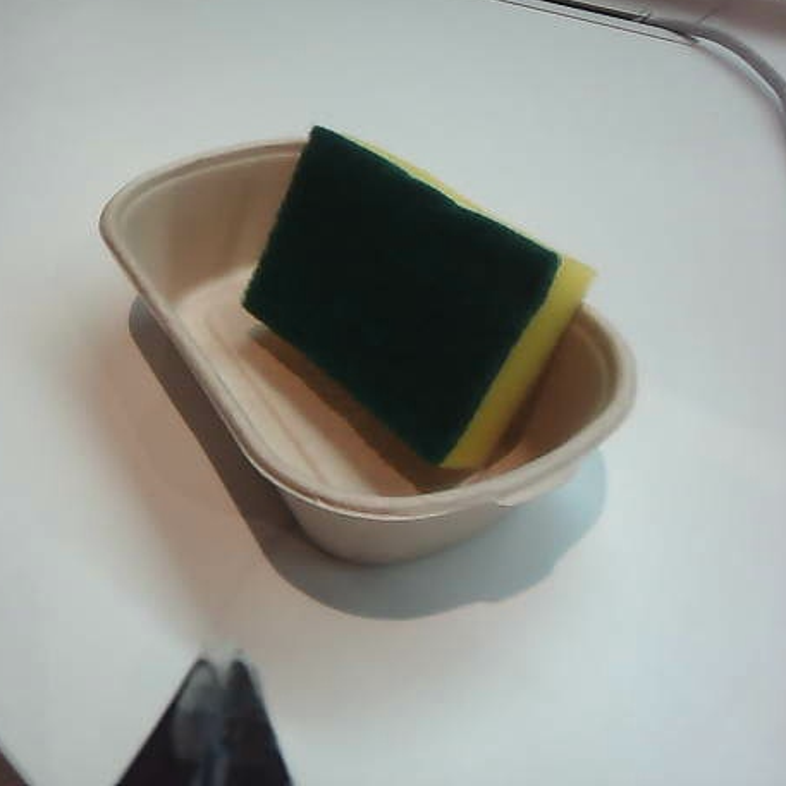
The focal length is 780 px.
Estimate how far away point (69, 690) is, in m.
0.20
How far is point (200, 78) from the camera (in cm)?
49.2
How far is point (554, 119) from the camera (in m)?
0.43
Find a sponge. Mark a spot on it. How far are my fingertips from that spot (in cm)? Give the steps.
Where the fingertips would meet: at (215, 675), depth ≈ 9.6 cm
Sponge: at (413, 296), depth ≈ 23.8 cm
Forward = object depth - fingertip depth = 23.8 - 9.6 = 14.2 cm
Right of the fingertips ≈ 4.7 cm
Down from the fingertips ≈ -6.0 cm
Straight-line distance = sqrt(forward^2 + right^2 + down^2) = sqrt(14.2^2 + 4.7^2 + (-6.0)^2) = 16.1 cm
